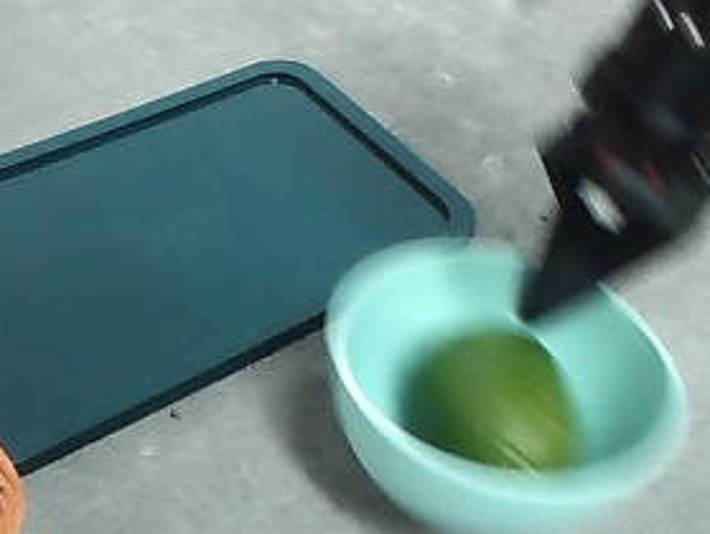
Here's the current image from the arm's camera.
What depth would a depth sensor at the camera report for the spot at pixel (609, 354), in cm? Leave out the unit. Answer: 43.4
What is the distance between the camera and the spot at pixel (255, 219), in cm? Leave out the unit. Answer: 53.0
Checking: how far is the spot at pixel (675, 453) from my camera right now, in cm? Leave out the unit. Answer: 46.9
Determine whether the spot at pixel (110, 222) is positioned at a distance of less than 30 cm from the camera. Reply YES or NO. Answer: NO.
If I drew a straight line from the spot at pixel (609, 354) to the spot at pixel (474, 502), how long would it be, in cm? Leave out the unit. Answer: 8.9
